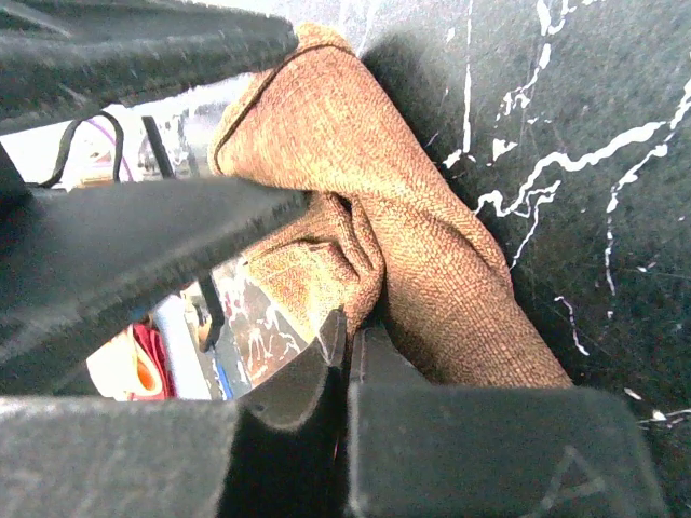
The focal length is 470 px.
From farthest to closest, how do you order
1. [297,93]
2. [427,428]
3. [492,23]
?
1. [297,93]
2. [492,23]
3. [427,428]

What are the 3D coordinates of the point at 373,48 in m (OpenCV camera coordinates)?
(0.008, -0.059, 0.131)

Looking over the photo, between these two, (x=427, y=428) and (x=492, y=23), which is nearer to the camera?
(x=427, y=428)

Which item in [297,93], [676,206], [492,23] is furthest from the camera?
[297,93]

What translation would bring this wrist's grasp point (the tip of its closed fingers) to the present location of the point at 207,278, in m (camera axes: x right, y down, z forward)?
(-0.101, -0.005, 0.196)

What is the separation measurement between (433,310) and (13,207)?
111mm

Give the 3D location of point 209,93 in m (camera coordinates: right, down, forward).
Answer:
(-0.073, -0.089, 0.258)

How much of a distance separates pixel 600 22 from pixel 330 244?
3.12 inches

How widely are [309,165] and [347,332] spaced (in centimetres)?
4.4

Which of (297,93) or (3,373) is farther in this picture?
(297,93)

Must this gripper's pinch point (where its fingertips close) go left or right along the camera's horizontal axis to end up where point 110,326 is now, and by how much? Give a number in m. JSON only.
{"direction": "left", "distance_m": 0.051}

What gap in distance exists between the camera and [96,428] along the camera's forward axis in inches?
1.31

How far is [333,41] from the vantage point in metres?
0.124

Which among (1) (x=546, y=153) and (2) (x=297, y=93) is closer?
(1) (x=546, y=153)

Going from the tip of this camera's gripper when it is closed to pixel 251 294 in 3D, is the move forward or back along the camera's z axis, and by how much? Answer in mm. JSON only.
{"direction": "forward", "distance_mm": 115}

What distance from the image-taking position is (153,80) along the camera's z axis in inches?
3.17

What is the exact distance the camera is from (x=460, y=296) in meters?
0.100

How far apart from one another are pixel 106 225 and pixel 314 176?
0.166 ft

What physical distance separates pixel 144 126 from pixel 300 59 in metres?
0.327

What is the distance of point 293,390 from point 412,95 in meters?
0.081

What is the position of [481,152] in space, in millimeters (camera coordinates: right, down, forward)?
(31, -24, 106)

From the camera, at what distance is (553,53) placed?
86 mm

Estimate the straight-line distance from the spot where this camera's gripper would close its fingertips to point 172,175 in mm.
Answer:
283

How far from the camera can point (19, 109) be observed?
71 millimetres

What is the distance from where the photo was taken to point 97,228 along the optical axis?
11.4 cm

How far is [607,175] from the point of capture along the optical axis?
0.267 ft

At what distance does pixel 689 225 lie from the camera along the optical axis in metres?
0.071
